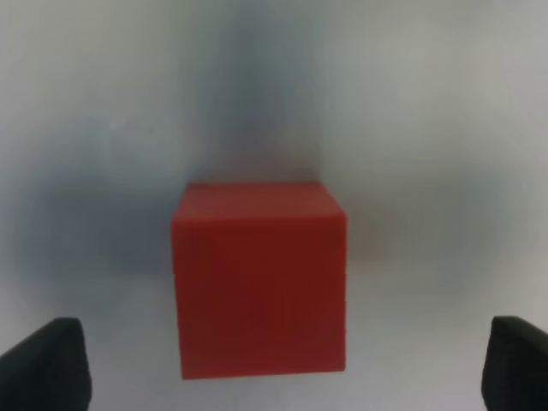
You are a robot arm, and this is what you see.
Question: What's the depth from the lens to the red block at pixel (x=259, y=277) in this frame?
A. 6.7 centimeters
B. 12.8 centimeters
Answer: B

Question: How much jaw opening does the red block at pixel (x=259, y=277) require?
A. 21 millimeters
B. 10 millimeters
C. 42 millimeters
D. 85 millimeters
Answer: C

